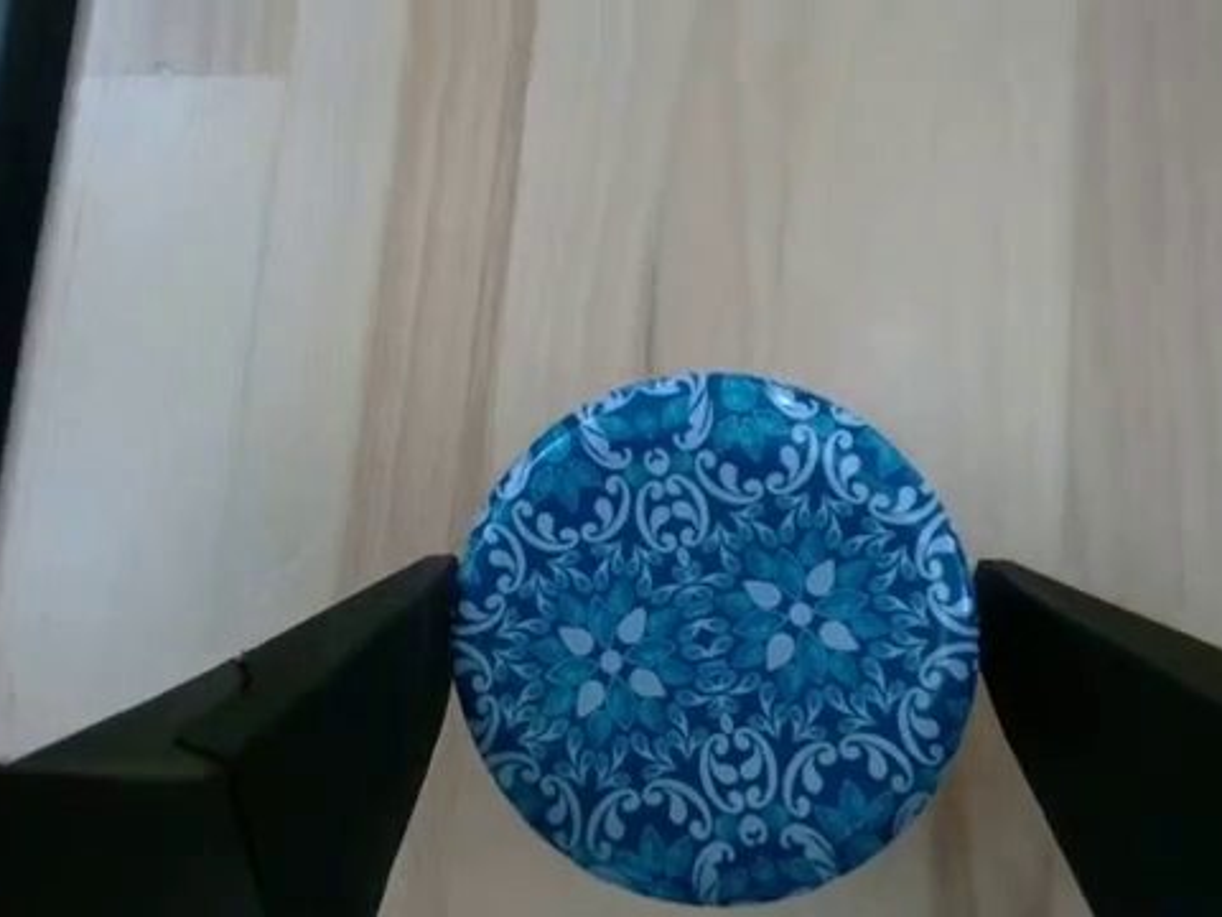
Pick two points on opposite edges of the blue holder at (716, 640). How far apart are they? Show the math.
Actual size ≈ 5.8 cm
Opposite edges: (454, 639), (978, 639)
Size in the image = 978 − 454 = 524 px
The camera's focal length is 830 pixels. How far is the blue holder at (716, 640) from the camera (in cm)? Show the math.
Distance = focal length × actual size ÷ size in the image = 830 × 5.8 ÷ 524 = 9.2 cm
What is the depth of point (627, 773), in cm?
8.9
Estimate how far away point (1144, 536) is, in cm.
11.8
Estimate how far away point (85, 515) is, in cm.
13.8
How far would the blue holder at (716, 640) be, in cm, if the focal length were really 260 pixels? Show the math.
Distance = focal length × actual size ÷ size in the image = 260 × 5.8 ÷ 524 = 2.9 cm
